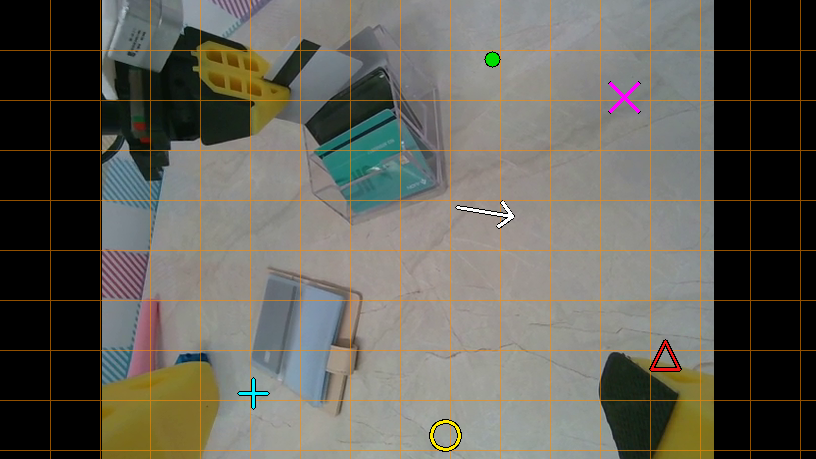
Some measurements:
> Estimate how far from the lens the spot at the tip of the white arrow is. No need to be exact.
About 0.26 m.
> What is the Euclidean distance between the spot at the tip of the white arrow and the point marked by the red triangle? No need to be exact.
It comes to 0.11 m.
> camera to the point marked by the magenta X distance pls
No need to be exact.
Its depth is about 0.23 m.
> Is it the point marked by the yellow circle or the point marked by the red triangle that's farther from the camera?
It would be the point marked by the yellow circle.
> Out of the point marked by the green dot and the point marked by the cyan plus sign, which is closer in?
the point marked by the green dot
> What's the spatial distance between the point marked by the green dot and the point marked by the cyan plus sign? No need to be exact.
I get 0.40 m.
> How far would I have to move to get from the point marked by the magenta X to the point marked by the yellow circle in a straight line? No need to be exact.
They're about 0.24 m apart.
